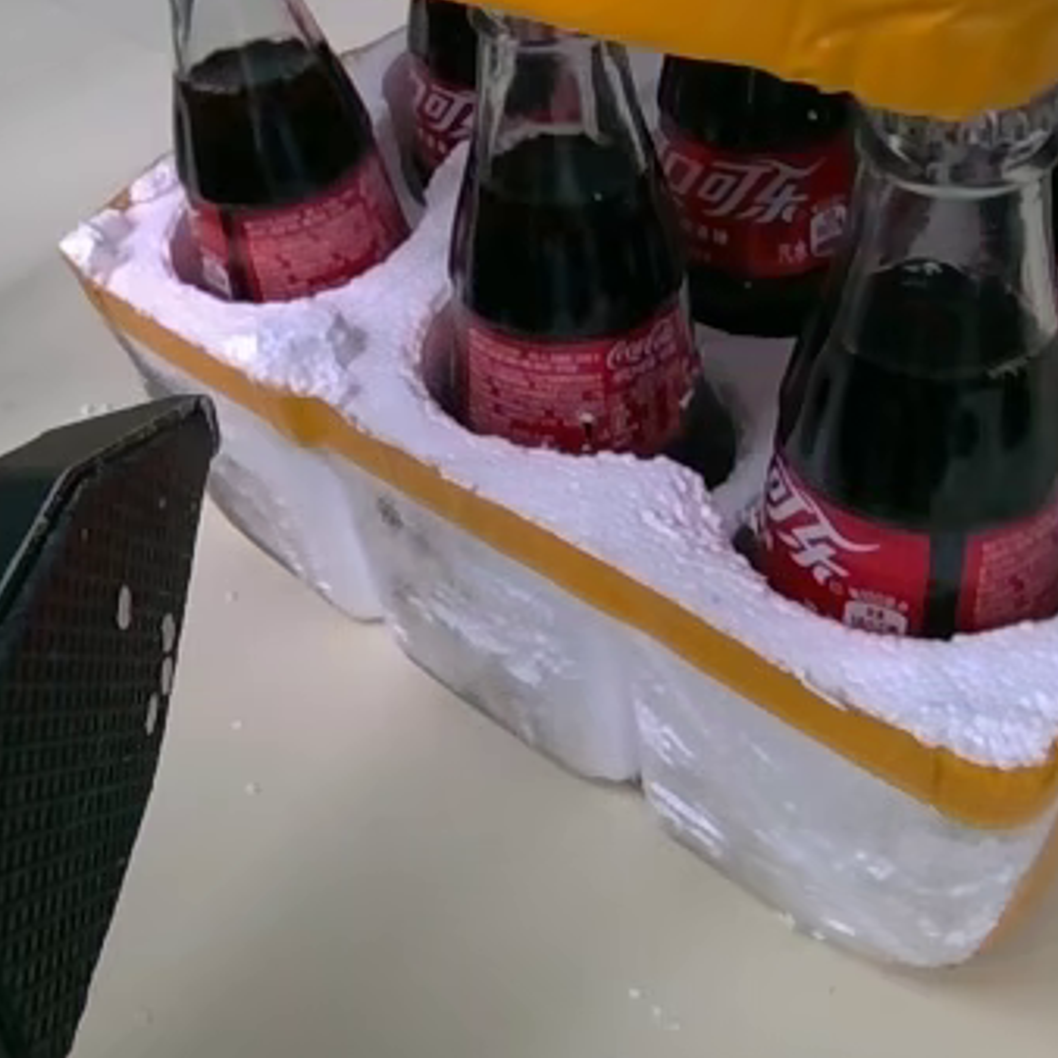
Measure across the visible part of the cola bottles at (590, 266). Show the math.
True span ≈ 7.6 cm
Edges: (556, 448), (628, 67)
Apparent span = sqrt((628 - 556)^2 + (448 - 67)^2) = 388 px
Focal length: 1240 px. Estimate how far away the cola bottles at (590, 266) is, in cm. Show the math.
Distance = focal length * true span / apparent span = 1240 * 7.6 / 388 = 24.3 cm
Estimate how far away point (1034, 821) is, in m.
0.195
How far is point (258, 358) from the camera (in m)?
0.267
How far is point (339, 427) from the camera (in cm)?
25.8
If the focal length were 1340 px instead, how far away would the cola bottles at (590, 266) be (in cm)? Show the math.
Distance = focal length * true span / apparent span = 1340 * 7.6 / 388 = 26.2 cm
